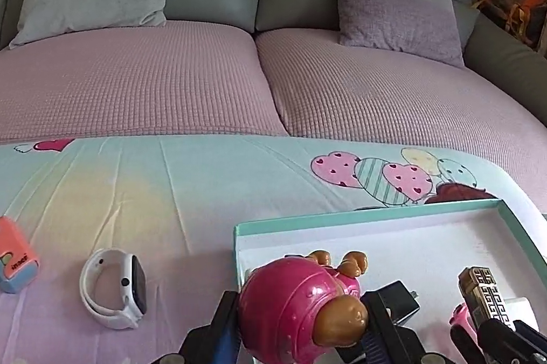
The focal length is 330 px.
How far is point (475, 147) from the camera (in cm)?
51.2
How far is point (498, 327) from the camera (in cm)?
15.0
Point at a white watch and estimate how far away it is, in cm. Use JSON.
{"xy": [133, 284], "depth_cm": 19.2}
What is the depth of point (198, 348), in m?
0.085
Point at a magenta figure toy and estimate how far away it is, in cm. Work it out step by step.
Position in the image: (300, 308)
Edges: (239, 313), (367, 313)
Size in the image = 367 - 239 = 128 px
Actual size ~ 4.1 cm
Depth = focal length * actual size / size in the image = 330 * 4.1 / 128 = 10.6 cm
